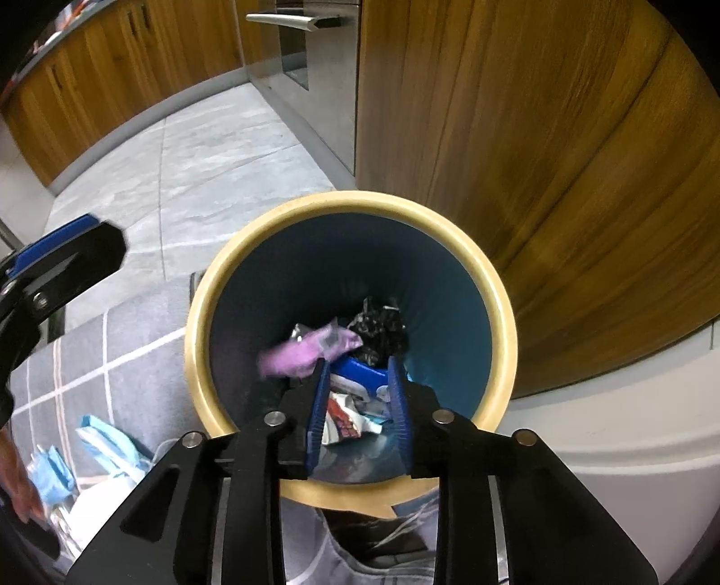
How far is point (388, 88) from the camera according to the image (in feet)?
0.840

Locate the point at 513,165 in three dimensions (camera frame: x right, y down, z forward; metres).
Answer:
(0.121, -0.105, 0.178)

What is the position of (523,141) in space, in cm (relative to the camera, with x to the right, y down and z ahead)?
(12.1, -11.7, 15.7)

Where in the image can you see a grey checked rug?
[112, 360]

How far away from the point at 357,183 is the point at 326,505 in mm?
468

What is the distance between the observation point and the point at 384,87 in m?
0.258

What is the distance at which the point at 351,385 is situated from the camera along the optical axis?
13.38 inches

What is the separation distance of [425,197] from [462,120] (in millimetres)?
120

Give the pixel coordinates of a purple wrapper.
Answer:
(311,351)

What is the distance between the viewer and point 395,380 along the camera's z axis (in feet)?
0.339

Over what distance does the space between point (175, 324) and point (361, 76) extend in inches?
14.52

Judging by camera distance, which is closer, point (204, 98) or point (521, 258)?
point (521, 258)

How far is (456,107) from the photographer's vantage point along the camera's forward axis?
7.64 inches

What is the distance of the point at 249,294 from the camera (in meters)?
0.247

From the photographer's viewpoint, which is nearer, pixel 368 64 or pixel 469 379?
pixel 469 379

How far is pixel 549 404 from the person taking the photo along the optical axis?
0.687ft

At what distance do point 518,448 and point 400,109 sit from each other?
326 mm

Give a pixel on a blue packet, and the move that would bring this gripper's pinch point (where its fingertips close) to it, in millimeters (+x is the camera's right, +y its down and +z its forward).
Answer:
[360, 369], offset (-2, 50, 198)

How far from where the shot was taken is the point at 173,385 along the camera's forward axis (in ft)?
0.637

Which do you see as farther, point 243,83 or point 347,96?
point 243,83
